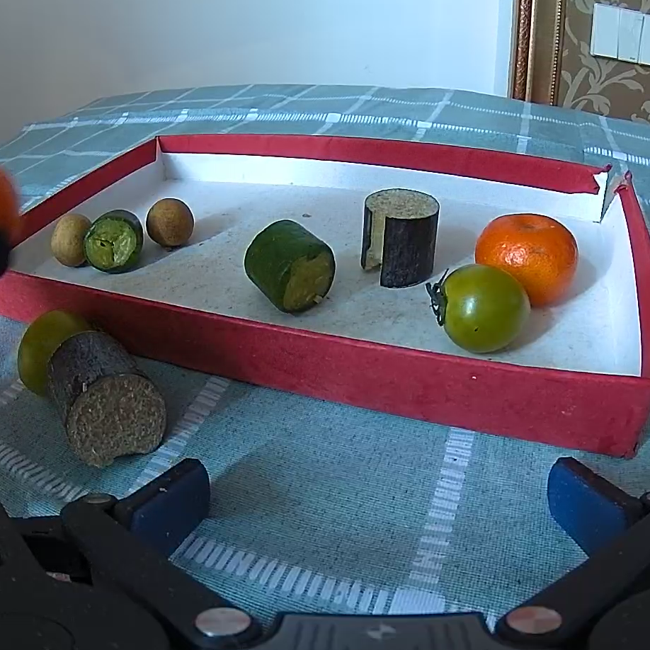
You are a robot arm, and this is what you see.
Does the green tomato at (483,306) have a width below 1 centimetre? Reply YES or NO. NO
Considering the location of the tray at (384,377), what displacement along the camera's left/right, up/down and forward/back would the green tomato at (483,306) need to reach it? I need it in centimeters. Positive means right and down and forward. -3.5, 2.3, -2.4
